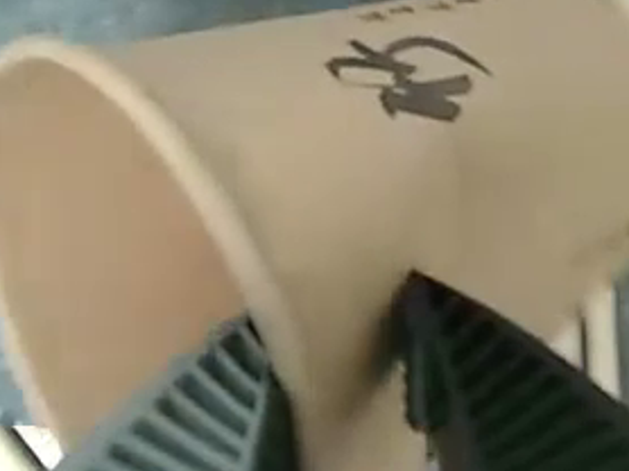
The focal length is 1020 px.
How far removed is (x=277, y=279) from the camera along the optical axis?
108 mm

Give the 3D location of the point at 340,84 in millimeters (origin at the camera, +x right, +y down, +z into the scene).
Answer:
(3, -18, 124)

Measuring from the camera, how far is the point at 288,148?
114 millimetres

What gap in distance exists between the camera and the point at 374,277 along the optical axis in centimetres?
11.9

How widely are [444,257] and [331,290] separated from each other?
21 millimetres

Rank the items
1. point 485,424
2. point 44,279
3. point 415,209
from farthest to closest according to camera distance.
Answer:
1. point 44,279
2. point 415,209
3. point 485,424

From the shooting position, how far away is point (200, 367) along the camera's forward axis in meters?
0.111

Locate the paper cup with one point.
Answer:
(376,136)

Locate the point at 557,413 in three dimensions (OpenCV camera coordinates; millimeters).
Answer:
(24, 17, 100)

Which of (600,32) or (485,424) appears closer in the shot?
(485,424)

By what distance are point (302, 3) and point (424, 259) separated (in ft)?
0.268

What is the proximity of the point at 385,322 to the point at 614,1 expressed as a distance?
0.317 feet

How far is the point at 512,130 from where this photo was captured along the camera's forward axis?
5.46 inches

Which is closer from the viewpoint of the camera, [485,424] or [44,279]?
[485,424]

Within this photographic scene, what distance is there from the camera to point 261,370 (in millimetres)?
112

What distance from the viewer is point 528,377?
0.106 metres

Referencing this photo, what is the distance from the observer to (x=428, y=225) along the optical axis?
0.126m

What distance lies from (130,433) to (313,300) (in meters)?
0.023
